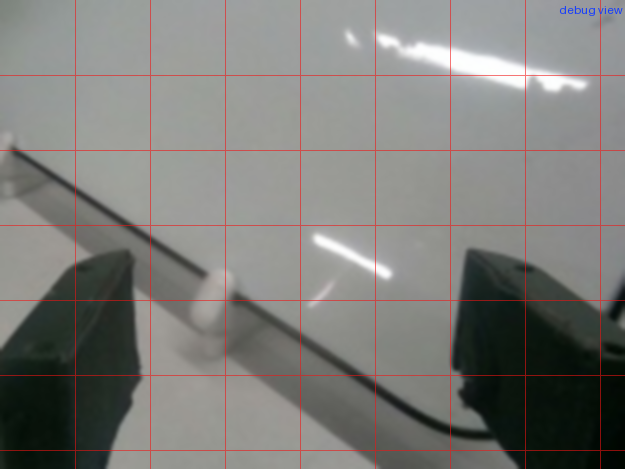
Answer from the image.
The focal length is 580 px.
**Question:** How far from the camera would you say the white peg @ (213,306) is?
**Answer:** About 0.203 metres.

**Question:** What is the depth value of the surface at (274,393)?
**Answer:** About 0.208 metres.

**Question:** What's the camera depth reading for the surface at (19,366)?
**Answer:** About 0.065 metres.

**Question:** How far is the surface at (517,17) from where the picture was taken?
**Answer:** About 0.175 metres.

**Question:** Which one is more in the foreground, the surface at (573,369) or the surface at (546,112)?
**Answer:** The surface at (573,369).

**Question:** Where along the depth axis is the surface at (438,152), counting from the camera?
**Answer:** About 0.180 metres.

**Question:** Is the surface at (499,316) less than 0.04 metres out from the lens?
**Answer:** No.

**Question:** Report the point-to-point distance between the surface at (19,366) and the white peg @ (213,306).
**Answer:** About 0.138 metres.

